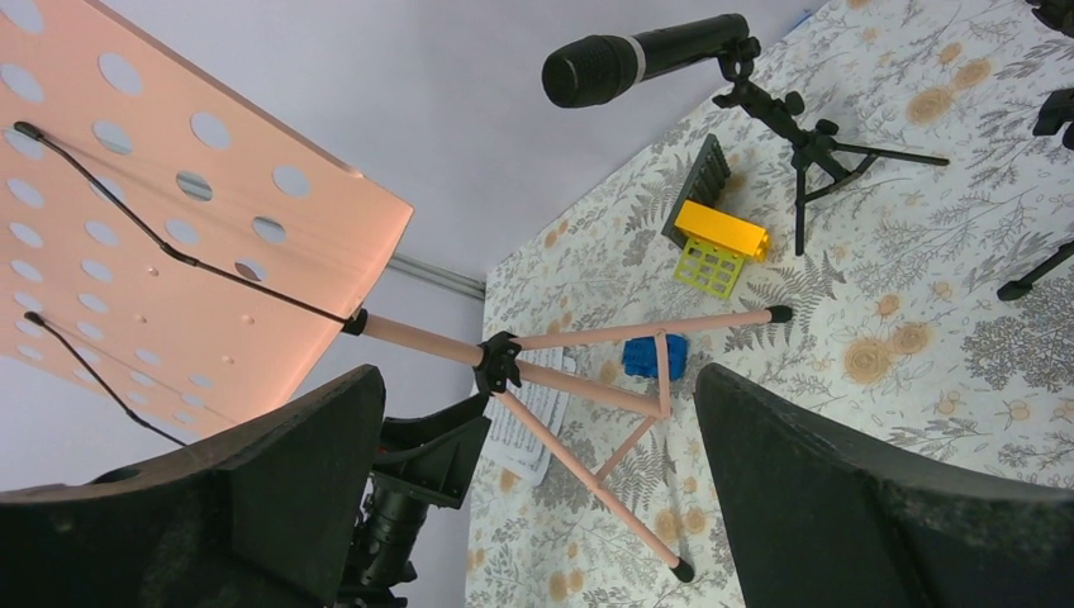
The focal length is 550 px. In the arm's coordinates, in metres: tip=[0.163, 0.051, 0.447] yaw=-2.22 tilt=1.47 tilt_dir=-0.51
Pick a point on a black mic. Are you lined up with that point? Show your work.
Black mic: at (602, 63)
Spot straight below the gripper: (1052, 526)
Offset right in the image ≈ -0.050 m
Offset up in the image ≈ 0.261 m
Image right, in the arm's axes = (cos(yaw), sin(yaw)) = (cos(-2.22), sin(-2.22)) = (-0.605, -0.797)
Image up, in the arm's axes = (-sin(yaw), cos(yaw)) = (0.797, -0.605)
Move = offset right × image right + offset up × image up = -0.050 × (-0.605, -0.797) + 0.261 × (0.797, -0.605) = (0.238, -0.118) m
Target = tip + move = (0.163, 0.051) + (0.238, -0.118) = (0.401, -0.067) m
Distance to move = √(0.238² + (-0.118)²) = 0.266 m
Lined up (within 0.02 m)? 0.266 ≥ 0.02, so no
